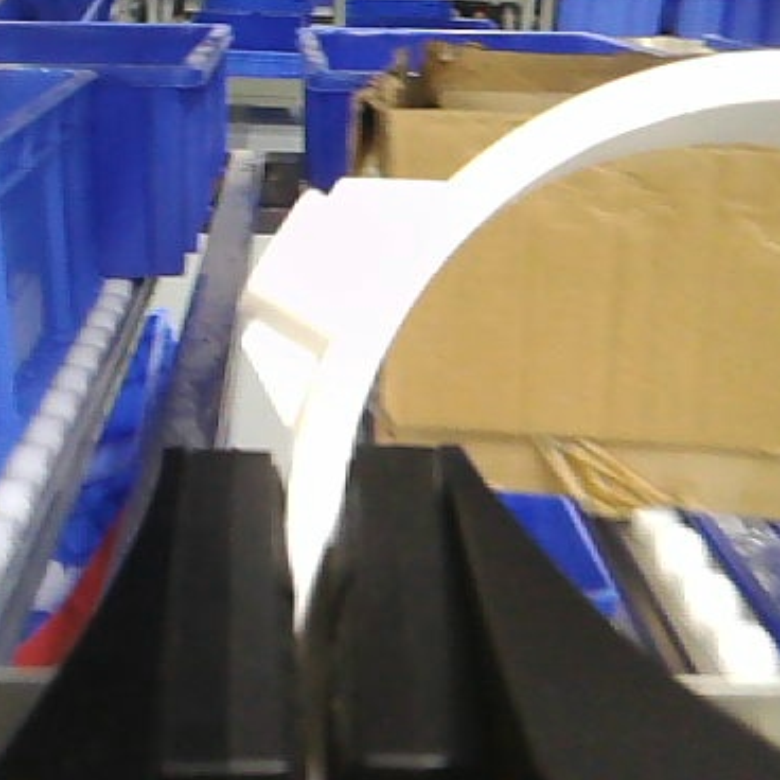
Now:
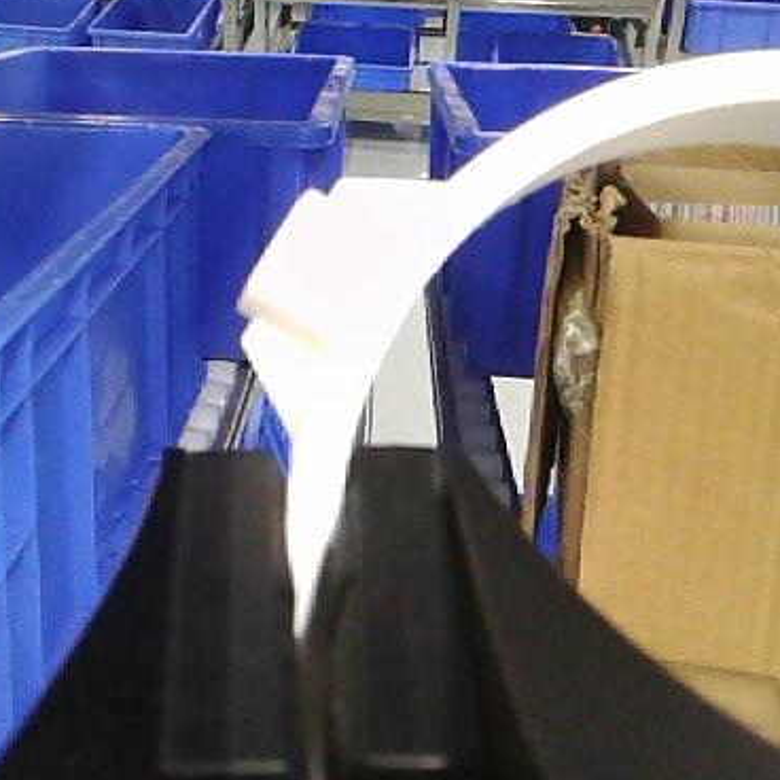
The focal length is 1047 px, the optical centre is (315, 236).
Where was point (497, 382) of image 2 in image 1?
hidden
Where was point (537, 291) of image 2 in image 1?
hidden
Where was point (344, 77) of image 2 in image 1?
[220, 38]
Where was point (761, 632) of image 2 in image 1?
[516, 400]
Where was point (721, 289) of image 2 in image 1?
[470, 142]
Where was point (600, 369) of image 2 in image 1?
hidden
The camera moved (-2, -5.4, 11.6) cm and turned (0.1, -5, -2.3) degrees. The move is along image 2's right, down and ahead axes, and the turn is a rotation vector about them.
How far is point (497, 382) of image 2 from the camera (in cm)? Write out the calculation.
In image 1: hidden, so can't triangulate
Depth by eye ≈ 68.5 cm
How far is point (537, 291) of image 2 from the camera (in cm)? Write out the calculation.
In image 1: hidden, so can't triangulate
Depth by eye ≈ 65.5 cm
